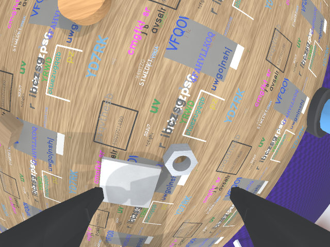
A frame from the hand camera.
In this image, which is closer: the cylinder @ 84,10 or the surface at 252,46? The cylinder @ 84,10.
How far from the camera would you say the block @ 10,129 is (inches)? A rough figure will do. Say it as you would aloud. Five inches.
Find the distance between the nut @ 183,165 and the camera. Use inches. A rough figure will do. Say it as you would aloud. Seven inches.
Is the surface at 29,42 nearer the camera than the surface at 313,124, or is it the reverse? The surface at 29,42.
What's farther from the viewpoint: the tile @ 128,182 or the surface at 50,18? The tile @ 128,182.
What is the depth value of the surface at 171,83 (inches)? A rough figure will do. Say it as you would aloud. Six inches.
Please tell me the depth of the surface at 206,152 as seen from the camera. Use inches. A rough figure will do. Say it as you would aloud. Eight inches.
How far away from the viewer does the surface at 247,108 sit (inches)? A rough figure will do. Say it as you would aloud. Seven inches.
